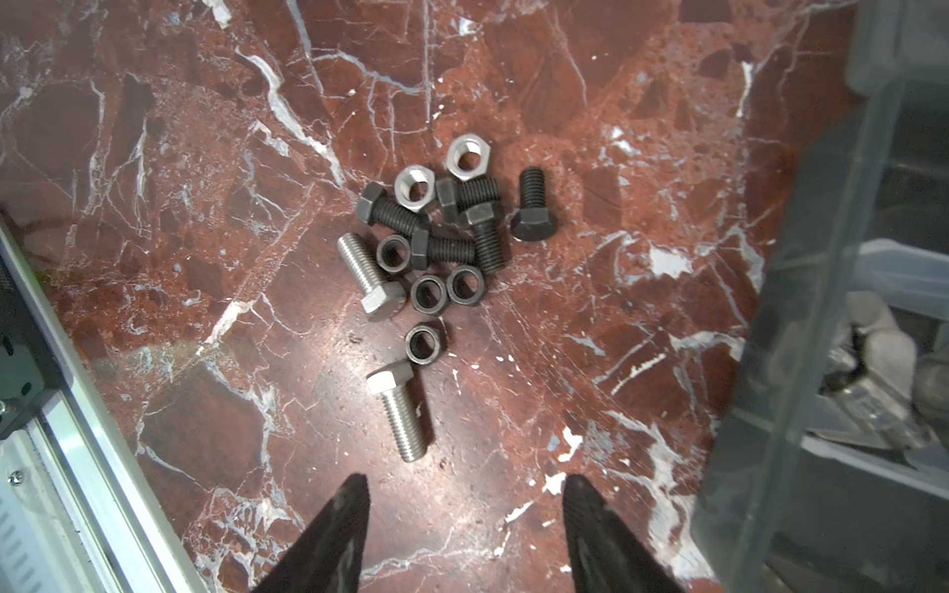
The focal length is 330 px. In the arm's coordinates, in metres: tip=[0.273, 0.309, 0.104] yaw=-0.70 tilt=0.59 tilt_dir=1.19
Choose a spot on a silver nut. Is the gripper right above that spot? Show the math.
Silver nut: at (416, 174)
Spot straight below the gripper: (493, 410)
Offset right in the image ≈ -0.041 m
Offset up in the image ≈ 0.125 m
Image right, in the arm's axes = (cos(yaw), sin(yaw)) = (cos(-0.70), sin(-0.70)) = (0.765, -0.644)
Image up, in the arm's axes = (-sin(yaw), cos(yaw)) = (0.644, 0.765)
Move = offset right · image right + offset up · image up = -0.041 · (0.765, -0.644) + 0.125 · (0.644, 0.765) = (0.049, 0.122) m
Goal = tip + move = (0.273, 0.309) + (0.049, 0.122) = (0.322, 0.431) m
Distance to move = √(0.049² + 0.122²) = 0.131 m
Lined up (within 0.02 m)? 0.131 ≥ 0.02, so no
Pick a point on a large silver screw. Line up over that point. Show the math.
Large silver screw: at (383, 299)
Spot straight below the gripper: (493, 410)
Offset right in the image ≈ -0.055 m
Offset up in the image ≈ 0.057 m
Image right, in the arm's axes = (cos(yaw), sin(yaw)) = (cos(-0.70), sin(-0.70)) = (0.765, -0.644)
Image up, in the arm's axes = (-sin(yaw), cos(yaw)) = (0.644, 0.765)
Move = offset right · image right + offset up · image up = -0.055 · (0.765, -0.644) + 0.057 · (0.644, 0.765) = (-0.005, 0.079) m
Goal = tip + move = (0.273, 0.309) + (-0.005, 0.079) = (0.268, 0.388) m
Distance to move = √((-0.005)² + 0.079²) = 0.079 m
Lined up already (within 0.02 m)? 0.079 ≥ 0.02, so no
